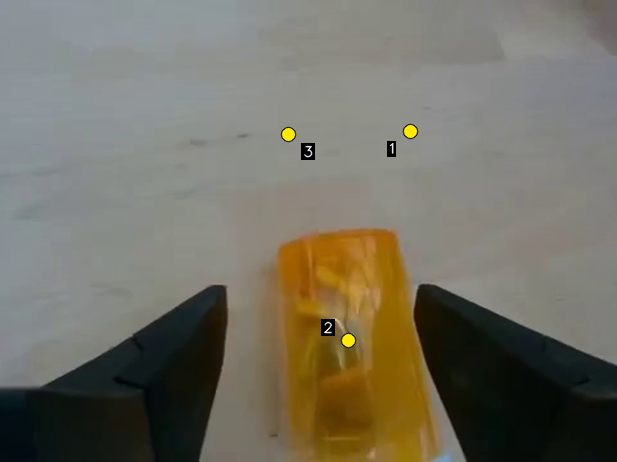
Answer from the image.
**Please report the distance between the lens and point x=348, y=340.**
101 millimetres.

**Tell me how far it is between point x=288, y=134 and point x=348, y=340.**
85 millimetres.

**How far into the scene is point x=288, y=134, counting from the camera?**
156 millimetres.

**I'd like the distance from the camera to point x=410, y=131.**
173 millimetres.

